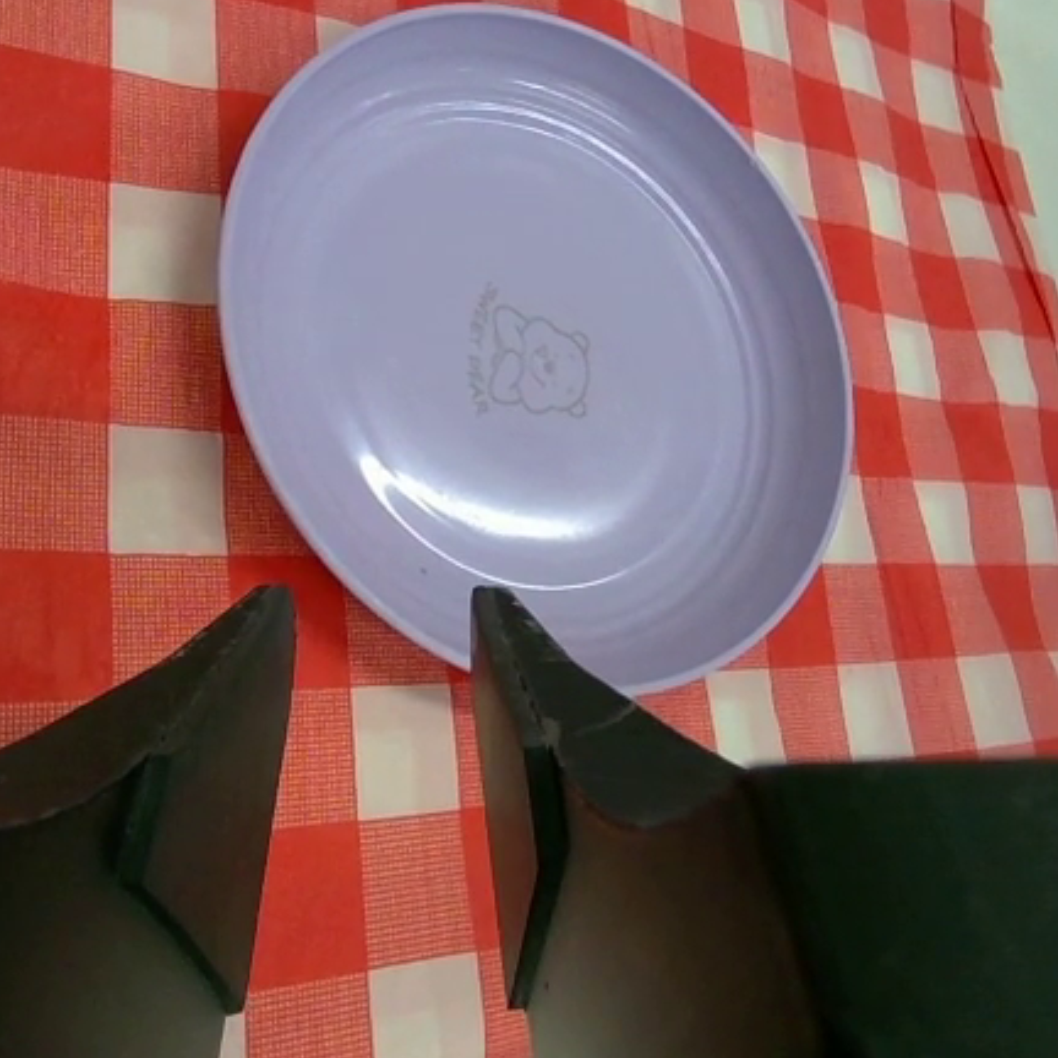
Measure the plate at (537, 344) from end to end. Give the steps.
Actual span ≈ 19.3 cm
Endpoints: (372, 27), (696, 676)
Span in pixels = √((696 − 372)² + (676 − 27)²) = 725 px
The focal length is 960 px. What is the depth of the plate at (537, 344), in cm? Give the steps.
Distance from the camera = focal length × actual span / span in pixels = 960 × 19.3 / 725 = 25.6 cm
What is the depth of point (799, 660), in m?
0.301
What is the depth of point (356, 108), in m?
0.260
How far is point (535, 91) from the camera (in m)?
0.290
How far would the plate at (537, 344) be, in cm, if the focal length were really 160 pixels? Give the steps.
Distance from the camera = focal length × actual span / span in pixels = 160 × 19.3 / 725 = 4.3 cm
